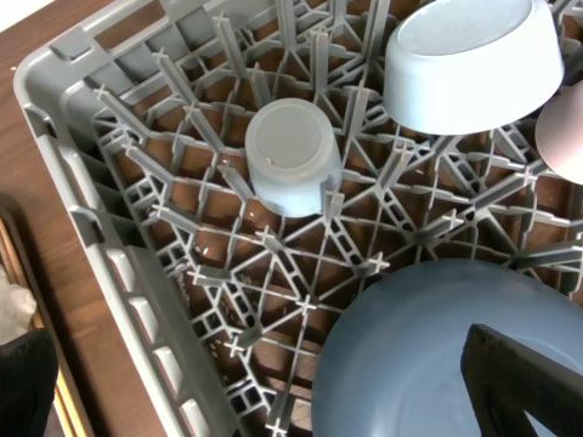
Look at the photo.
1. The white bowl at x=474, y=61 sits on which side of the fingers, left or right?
right
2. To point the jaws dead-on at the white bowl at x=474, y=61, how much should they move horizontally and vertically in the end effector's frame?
right by 125 mm; up by 59 mm
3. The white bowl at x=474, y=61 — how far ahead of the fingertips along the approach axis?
179 mm
